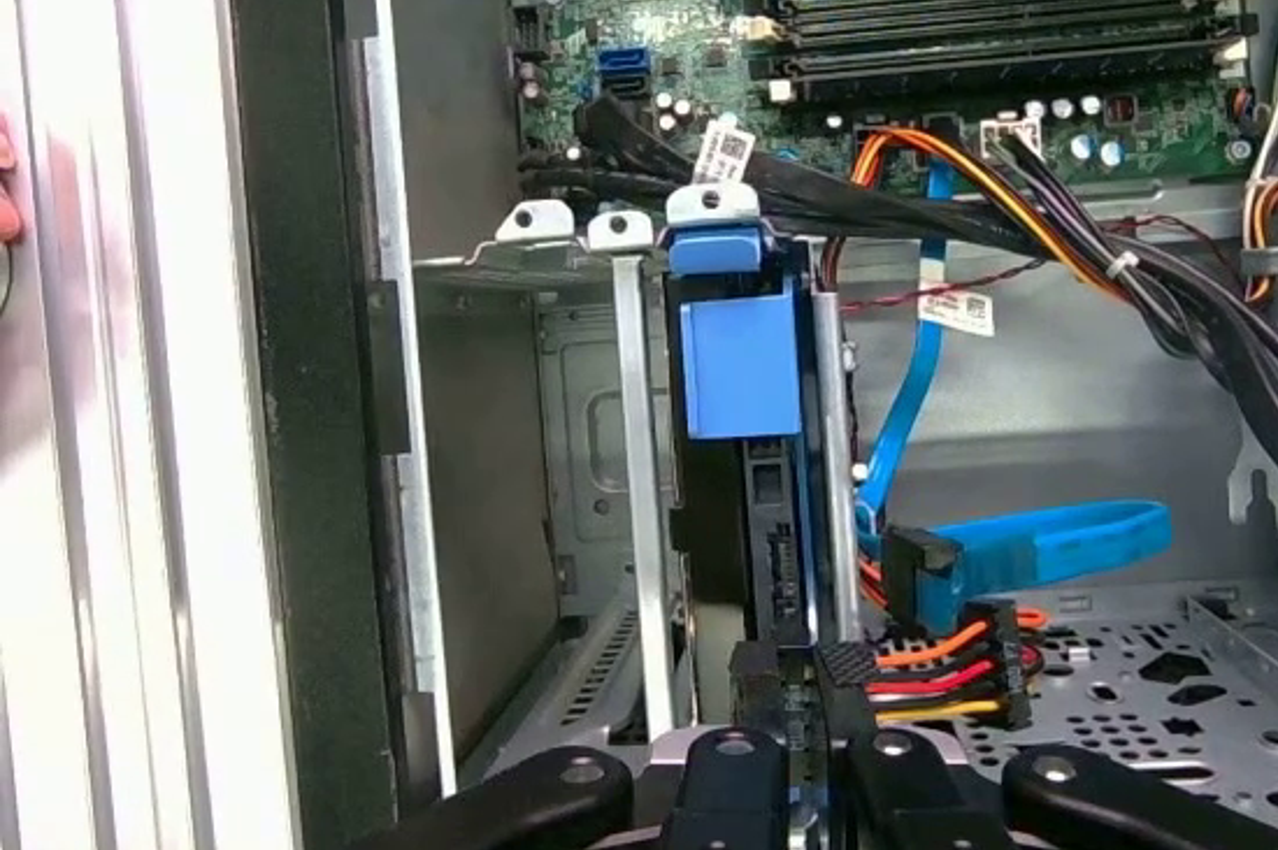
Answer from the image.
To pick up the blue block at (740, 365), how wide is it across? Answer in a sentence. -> To fit around the blue block at (740, 365), the fingers should spread 2 cm.
